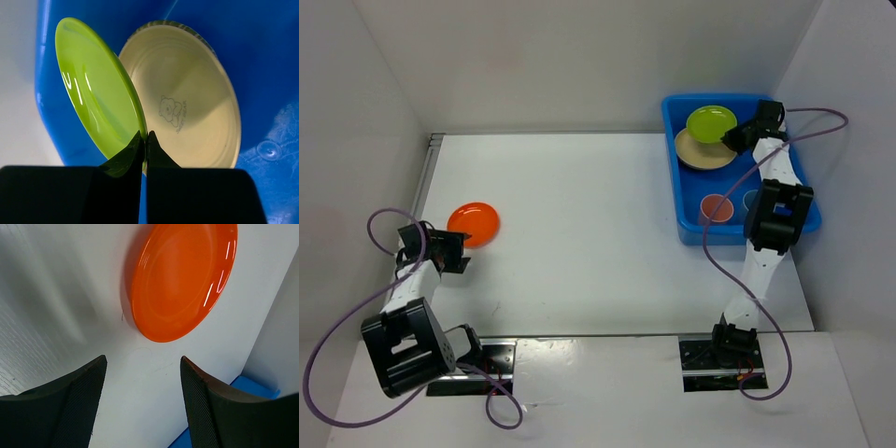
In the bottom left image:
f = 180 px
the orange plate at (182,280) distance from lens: 19.4 cm.
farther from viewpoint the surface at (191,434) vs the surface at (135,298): The surface at (135,298).
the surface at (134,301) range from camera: 16.1 cm.
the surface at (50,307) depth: 12.8 cm.
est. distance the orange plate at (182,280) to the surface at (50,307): 13.0 cm.
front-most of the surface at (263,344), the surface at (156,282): The surface at (156,282).
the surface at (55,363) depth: 15.4 cm.
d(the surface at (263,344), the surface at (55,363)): 70.2 cm.
